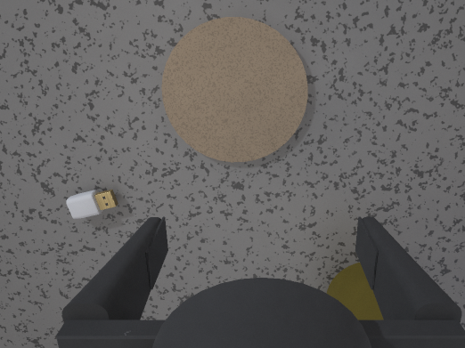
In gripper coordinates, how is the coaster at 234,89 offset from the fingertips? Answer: 1.8 cm to the left, 4.4 cm up and 9.6 cm forward in the hand's frame.
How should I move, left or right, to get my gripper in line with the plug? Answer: Left, no doubt.
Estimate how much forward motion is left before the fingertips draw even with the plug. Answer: 8.7 cm.
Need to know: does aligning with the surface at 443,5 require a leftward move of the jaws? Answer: Nope
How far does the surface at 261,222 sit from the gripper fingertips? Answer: About 11.1 cm.
